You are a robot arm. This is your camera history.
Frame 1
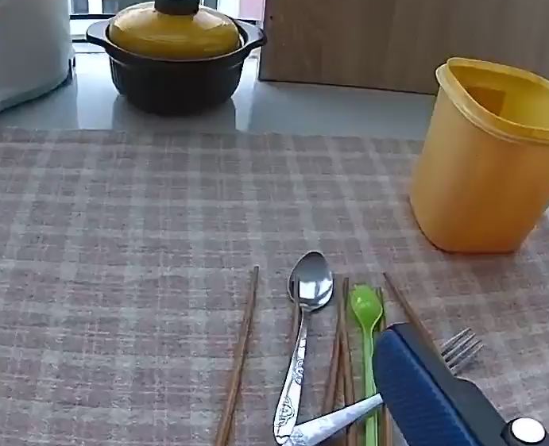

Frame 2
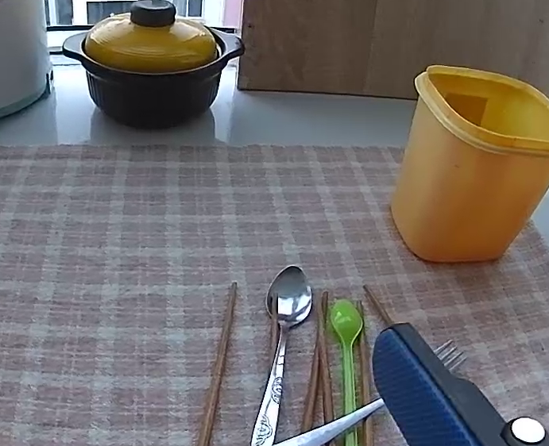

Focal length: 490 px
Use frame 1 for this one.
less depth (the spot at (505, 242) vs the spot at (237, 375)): spot at (237, 375)
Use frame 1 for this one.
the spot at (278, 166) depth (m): 0.481
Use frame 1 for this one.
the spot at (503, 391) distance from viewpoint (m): 0.331
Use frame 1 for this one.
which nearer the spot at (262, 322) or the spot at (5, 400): spot at (5, 400)
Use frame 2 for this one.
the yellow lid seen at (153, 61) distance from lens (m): 0.460
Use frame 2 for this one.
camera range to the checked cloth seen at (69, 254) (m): 0.366
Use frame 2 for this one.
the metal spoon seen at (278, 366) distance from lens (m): 0.316
